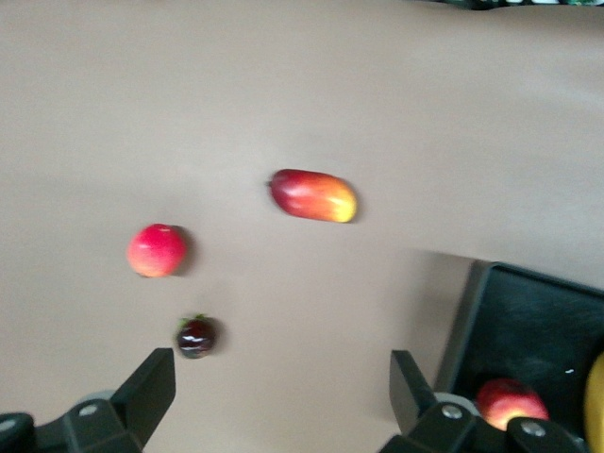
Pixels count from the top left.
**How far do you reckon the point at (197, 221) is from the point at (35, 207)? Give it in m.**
It comes to 0.319 m.

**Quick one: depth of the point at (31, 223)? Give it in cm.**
Roughly 64.6 cm.

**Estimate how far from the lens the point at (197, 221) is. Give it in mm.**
That's 572 mm.

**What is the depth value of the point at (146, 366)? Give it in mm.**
The depth is 132 mm.

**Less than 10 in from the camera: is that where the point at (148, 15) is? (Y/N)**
N

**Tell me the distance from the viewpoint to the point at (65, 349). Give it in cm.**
Looks like 64.9 cm.

